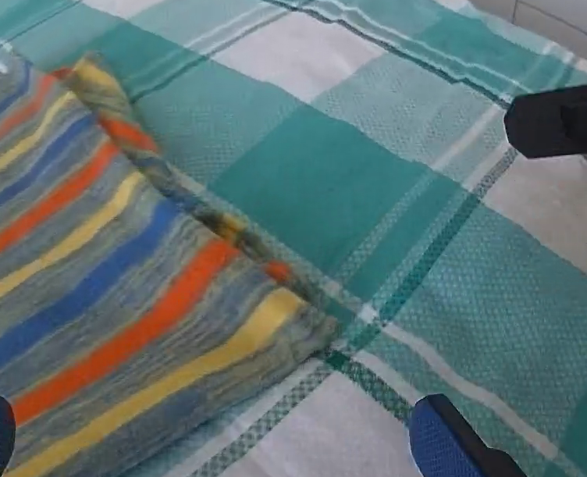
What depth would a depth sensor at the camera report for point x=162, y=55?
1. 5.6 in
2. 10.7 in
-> 2
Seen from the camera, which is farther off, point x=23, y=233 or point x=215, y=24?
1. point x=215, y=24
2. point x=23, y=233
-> 1
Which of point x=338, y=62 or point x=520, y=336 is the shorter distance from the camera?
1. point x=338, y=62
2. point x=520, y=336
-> 2
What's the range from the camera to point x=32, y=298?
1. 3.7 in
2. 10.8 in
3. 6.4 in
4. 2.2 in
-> 3
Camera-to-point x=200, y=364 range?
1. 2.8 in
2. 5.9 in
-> 2
